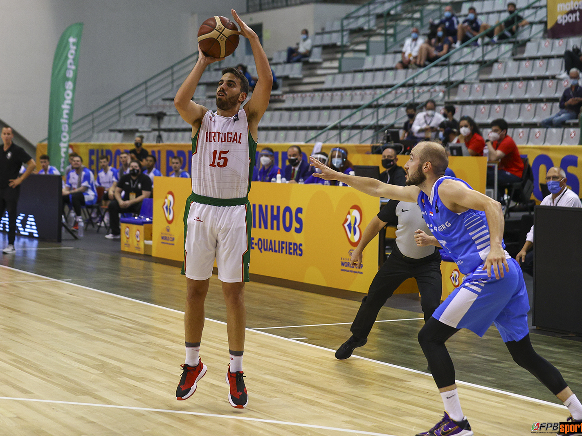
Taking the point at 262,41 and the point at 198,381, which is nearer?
the point at 198,381

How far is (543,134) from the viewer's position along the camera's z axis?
1460 cm

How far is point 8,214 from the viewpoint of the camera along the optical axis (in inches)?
507

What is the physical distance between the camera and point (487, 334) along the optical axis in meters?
7.49

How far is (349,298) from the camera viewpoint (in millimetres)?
9338

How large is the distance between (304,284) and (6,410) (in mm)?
5949

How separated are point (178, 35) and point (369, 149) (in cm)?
1730

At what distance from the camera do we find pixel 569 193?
346 inches

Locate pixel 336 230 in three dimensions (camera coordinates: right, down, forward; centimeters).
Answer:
(58, 16, 983)

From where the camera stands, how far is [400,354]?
21.5ft

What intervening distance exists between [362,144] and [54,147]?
920cm

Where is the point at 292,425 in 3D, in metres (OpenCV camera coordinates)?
(0.01, 1.22, 4.54)

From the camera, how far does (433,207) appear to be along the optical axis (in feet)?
14.3

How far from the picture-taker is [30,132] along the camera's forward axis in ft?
90.3

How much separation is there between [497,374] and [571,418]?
158cm

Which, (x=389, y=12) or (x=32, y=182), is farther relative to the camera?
(x=389, y=12)

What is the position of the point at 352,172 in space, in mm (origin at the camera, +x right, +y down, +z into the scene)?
(919, -682, 11536)

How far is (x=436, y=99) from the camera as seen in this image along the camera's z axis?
717 inches

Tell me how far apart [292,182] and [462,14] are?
11489mm

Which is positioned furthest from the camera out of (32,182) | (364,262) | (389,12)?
(389,12)

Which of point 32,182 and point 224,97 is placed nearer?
point 224,97

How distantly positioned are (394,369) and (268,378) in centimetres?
105

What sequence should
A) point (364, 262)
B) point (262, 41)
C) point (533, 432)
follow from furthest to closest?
point (262, 41), point (364, 262), point (533, 432)
